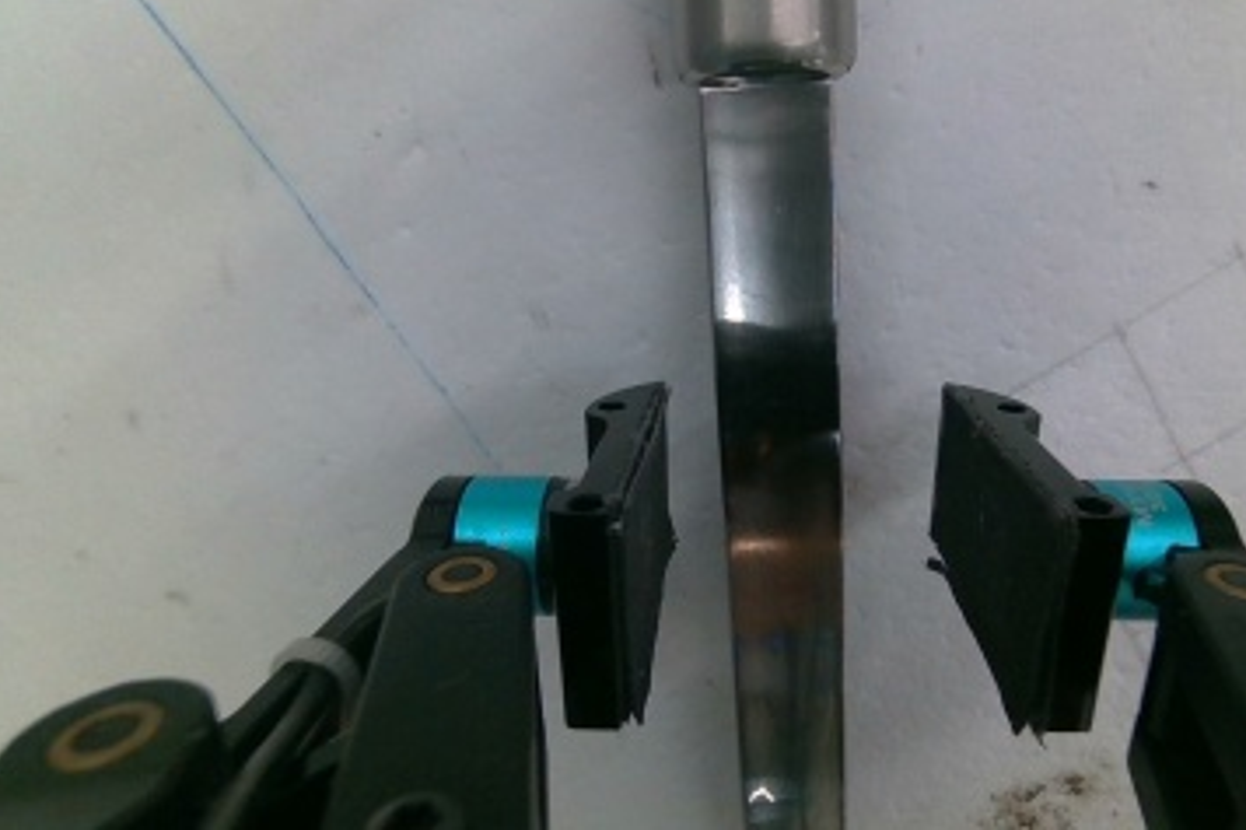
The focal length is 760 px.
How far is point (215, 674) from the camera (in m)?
0.136
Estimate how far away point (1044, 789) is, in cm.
13.7
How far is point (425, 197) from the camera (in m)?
0.113
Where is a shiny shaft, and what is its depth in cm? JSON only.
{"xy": [764, 120], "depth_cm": 8.3}
